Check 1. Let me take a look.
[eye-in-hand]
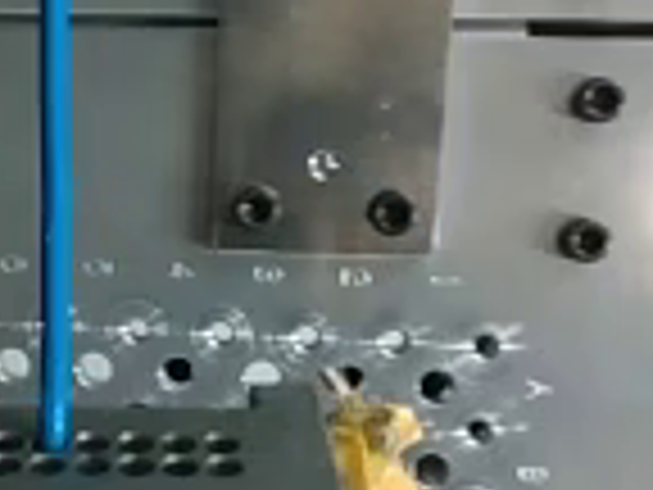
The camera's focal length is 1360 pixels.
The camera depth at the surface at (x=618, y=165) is thirty-three centimetres.
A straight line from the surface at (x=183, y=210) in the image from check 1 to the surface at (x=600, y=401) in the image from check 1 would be eleven centimetres long.
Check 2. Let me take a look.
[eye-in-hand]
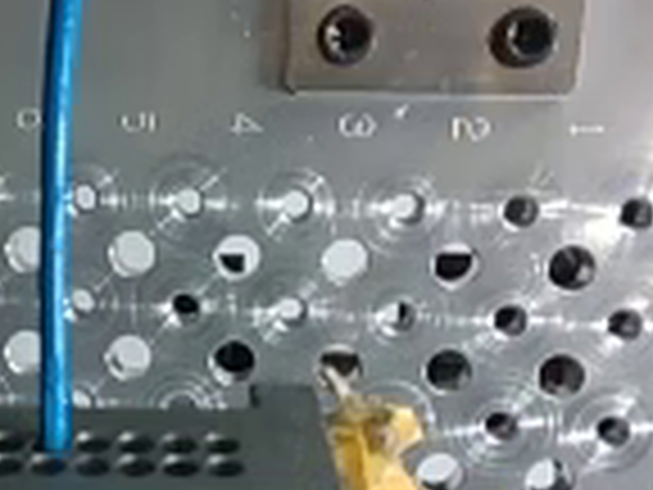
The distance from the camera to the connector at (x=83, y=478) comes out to eleven centimetres.
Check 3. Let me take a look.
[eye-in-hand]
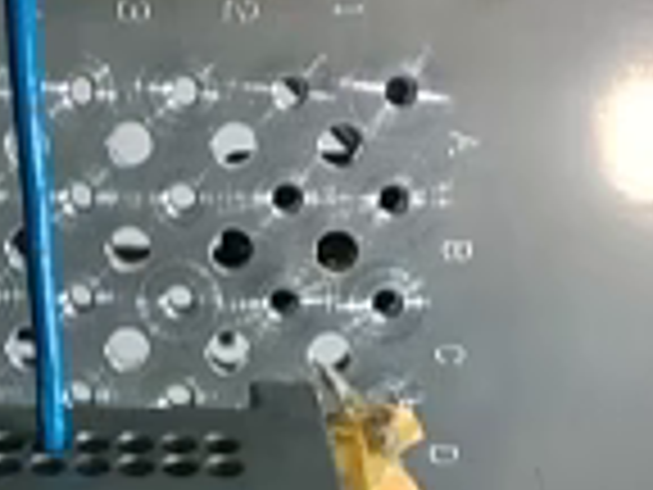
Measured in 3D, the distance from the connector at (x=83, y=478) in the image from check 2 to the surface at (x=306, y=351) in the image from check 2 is fifteen centimetres.
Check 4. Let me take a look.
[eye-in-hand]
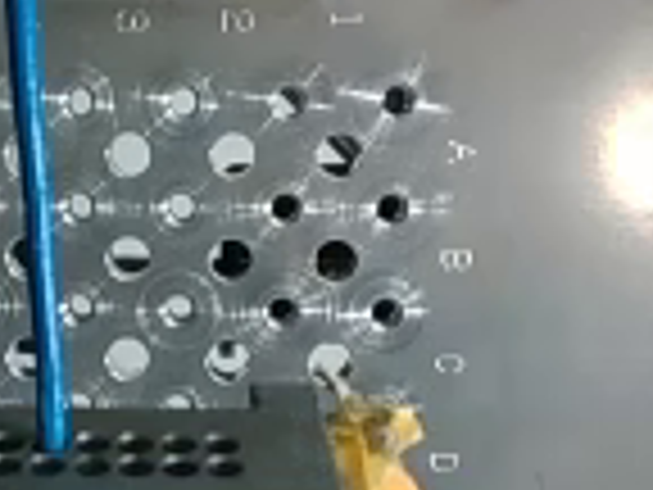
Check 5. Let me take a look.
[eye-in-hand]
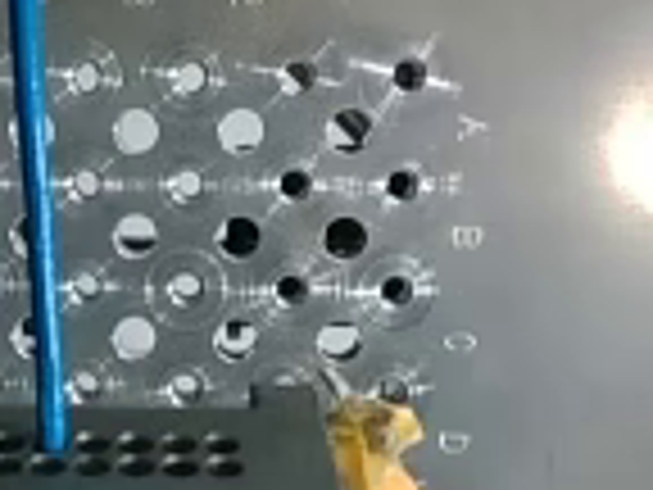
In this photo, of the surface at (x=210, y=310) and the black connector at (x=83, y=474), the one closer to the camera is the black connector at (x=83, y=474).
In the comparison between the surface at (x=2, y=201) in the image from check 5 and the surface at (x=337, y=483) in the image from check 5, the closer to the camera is the surface at (x=337, y=483) in the image from check 5.
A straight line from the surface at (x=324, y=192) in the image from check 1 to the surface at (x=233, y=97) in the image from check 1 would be three centimetres long.
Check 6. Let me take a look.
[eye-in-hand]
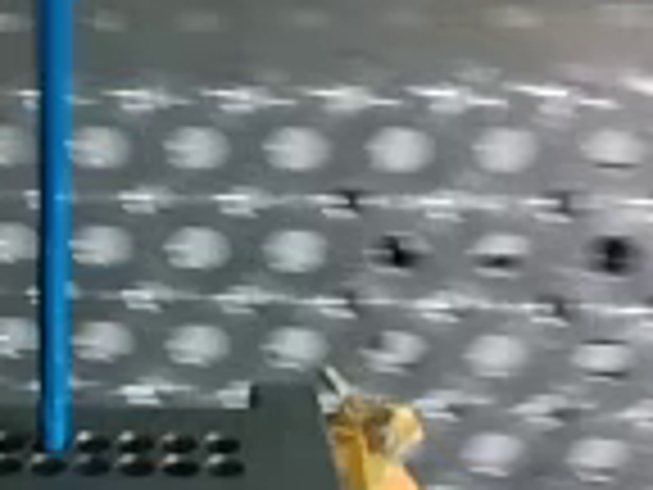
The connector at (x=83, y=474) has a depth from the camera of eleven centimetres.
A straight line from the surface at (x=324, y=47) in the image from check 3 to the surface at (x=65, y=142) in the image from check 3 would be five centimetres long.
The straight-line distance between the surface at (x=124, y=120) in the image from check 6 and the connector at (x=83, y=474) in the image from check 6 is seventeen centimetres.
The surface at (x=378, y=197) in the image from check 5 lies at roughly twenty-eight centimetres from the camera.
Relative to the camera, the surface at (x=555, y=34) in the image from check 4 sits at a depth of twenty-eight centimetres.
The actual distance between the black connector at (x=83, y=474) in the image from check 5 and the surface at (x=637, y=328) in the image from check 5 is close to twenty centimetres.
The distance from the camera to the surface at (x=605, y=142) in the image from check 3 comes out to twenty-nine centimetres.
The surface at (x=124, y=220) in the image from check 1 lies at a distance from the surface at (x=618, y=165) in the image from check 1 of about eleven centimetres.
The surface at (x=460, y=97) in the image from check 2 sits twenty-six centimetres from the camera.
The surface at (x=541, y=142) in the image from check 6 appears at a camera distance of twenty-eight centimetres.
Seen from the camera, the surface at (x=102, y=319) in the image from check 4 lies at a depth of twenty-seven centimetres.
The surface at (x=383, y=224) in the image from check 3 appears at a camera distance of twenty-eight centimetres.
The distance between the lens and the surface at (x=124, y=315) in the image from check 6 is twenty-nine centimetres.
